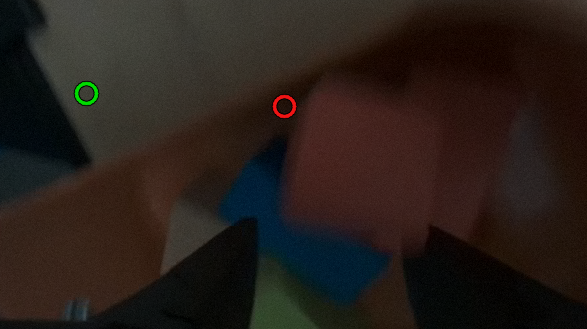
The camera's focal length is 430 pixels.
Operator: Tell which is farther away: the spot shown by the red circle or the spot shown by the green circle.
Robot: The spot shown by the green circle.
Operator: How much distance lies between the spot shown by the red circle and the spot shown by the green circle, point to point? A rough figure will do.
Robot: 10 centimeters.
